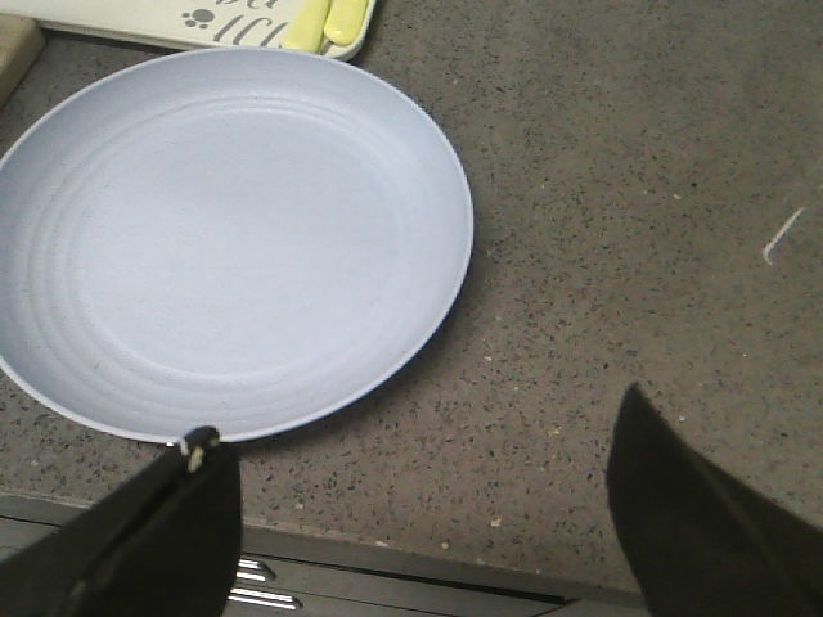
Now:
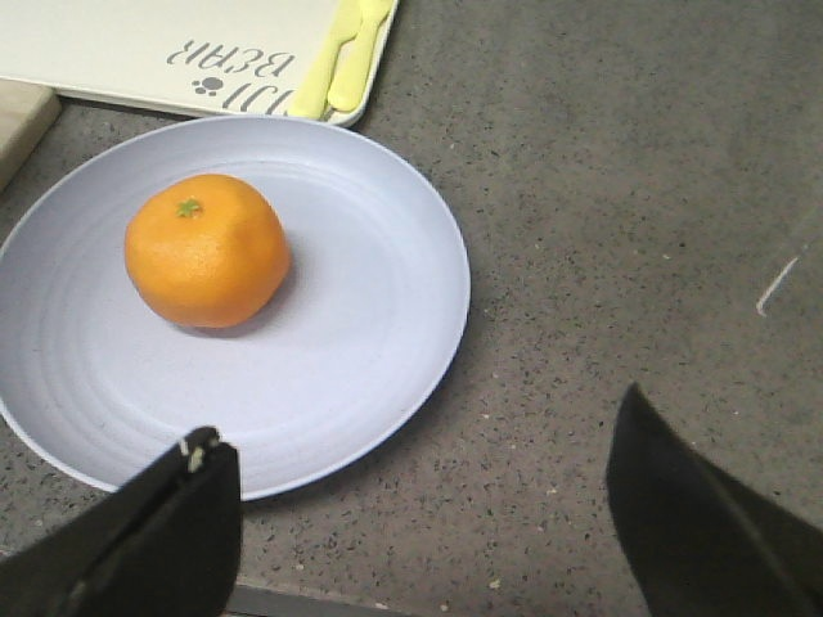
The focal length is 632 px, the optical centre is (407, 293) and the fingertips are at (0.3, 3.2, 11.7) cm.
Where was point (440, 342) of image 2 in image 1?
[441, 284]
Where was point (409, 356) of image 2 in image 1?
[409, 299]
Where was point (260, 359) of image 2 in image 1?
[257, 299]
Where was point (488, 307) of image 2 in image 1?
[491, 249]
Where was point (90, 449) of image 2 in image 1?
[84, 389]
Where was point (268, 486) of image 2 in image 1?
[266, 426]
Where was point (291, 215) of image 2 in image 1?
[286, 152]
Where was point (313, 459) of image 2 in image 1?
[311, 400]
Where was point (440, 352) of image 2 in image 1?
[441, 294]
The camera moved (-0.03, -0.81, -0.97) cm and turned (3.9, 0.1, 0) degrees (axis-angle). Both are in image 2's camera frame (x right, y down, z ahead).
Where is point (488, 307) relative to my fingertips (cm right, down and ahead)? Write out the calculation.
Same point in image 1: (491, 249)
Lens distortion: small
With the camera's turn undone = (491, 249) rotated by (-3.9, -0.1, 0) degrees = (490, 292)
Parallax in y = 292 − 307 = -15 px
Pixels from centre = 292 − 293 = -1 px
Depth = (focal length × move down − pixels from centre × move ahead) ÷ parallax = (632 × (-0.81) − (-1) × (-0.97)) ÷ (-15) = (-511.92 − 0.97) ÷ (-15) = -512.89 ÷ (-15) = 34.2 cm
Right of the camera = (x − centre x) × depth ÷ focal length = (488 − 407) × 34.2 ÷ 632 = 4.4 cm
Down from the camera = (y − centre y) × depth ÷ focal length = (307 − 293) × 34.2 ÷ 632 = 0.8 cm
Offset = (right, down, depth) − fingertips = (4.4, 0.8, 34.2) − (0.3, 3.2, 11.7) = (4.1, -2.4, 22.5) cm
Would the fingertips close on that exact spot? no
